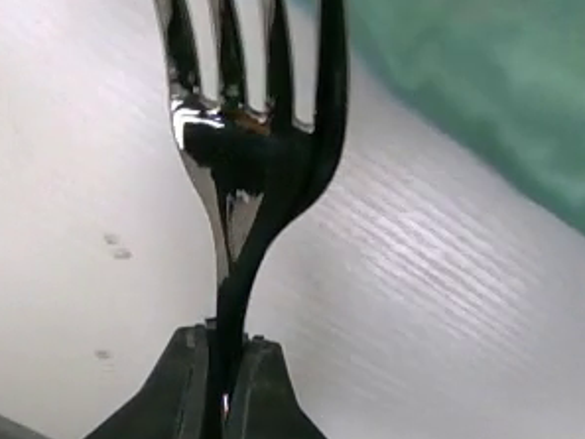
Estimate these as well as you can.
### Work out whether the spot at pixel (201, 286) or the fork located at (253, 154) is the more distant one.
spot at pixel (201, 286)

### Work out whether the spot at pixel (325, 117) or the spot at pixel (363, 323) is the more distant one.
spot at pixel (363, 323)

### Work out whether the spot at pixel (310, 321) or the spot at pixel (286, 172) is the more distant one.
spot at pixel (310, 321)

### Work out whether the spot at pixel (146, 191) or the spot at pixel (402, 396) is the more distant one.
spot at pixel (402, 396)

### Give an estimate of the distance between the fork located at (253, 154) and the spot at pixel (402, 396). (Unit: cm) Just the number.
12.9

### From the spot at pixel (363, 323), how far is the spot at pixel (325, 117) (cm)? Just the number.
10.2

